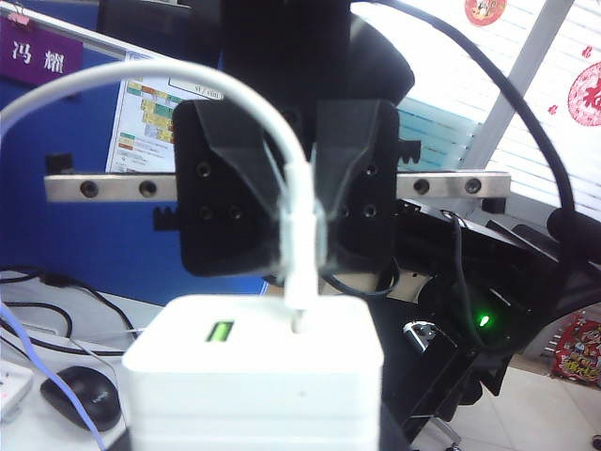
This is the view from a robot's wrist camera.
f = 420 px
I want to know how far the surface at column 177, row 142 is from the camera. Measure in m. 0.15 meters
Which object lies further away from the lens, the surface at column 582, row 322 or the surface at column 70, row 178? the surface at column 582, row 322
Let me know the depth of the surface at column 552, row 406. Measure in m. 2.07 meters
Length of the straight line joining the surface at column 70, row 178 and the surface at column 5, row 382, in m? 0.51 meters
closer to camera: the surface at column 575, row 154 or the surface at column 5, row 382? the surface at column 5, row 382
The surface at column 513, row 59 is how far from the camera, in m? 1.55 meters
